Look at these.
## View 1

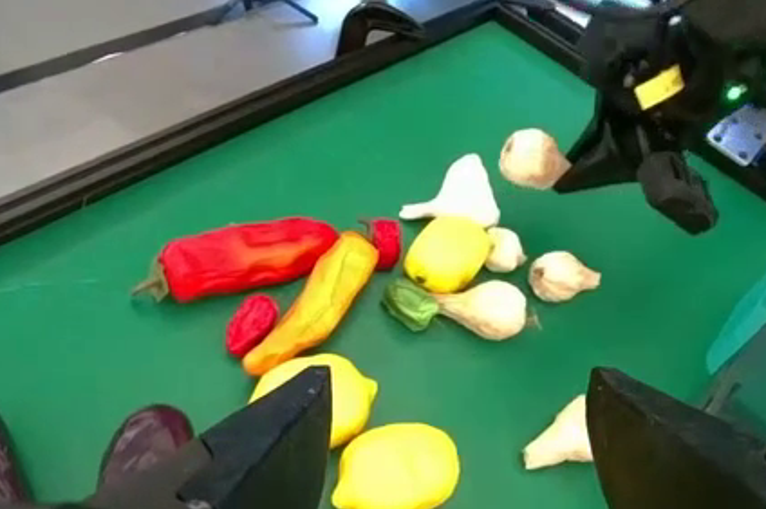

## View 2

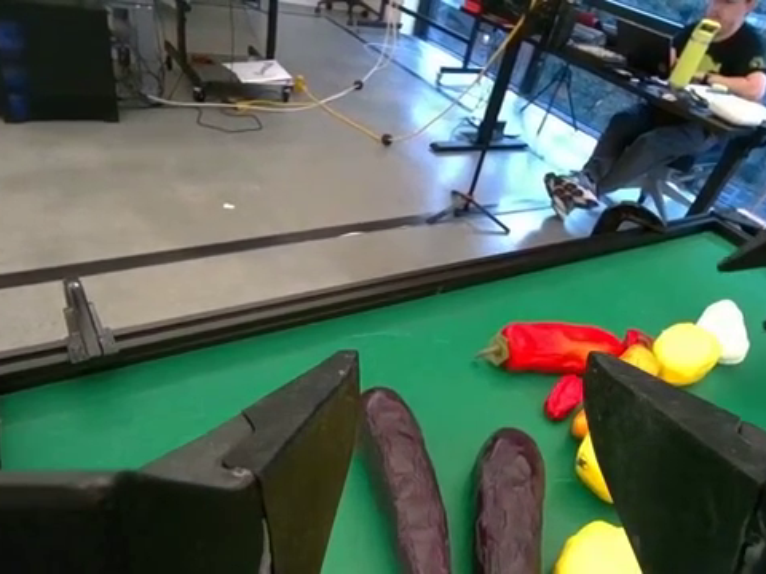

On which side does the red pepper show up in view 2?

Right.

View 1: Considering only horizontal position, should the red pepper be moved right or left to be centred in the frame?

Right.

